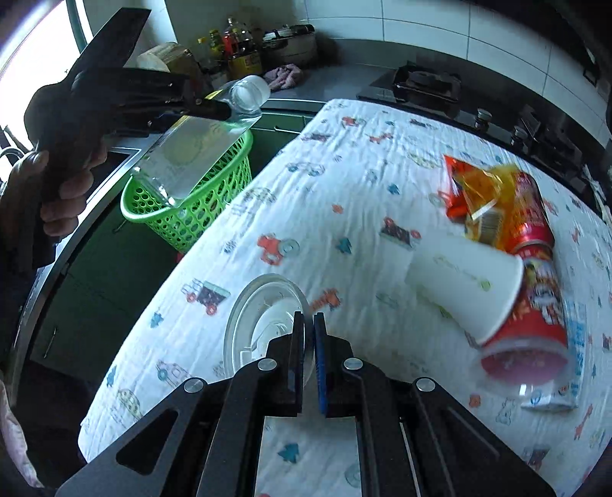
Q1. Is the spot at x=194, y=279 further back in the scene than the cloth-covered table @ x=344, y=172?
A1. No.

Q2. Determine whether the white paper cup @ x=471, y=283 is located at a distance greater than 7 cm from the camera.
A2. Yes.

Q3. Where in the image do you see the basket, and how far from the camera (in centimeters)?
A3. x=199, y=214, 32.4 cm

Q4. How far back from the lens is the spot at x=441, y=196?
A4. Roughly 24.4 cm.

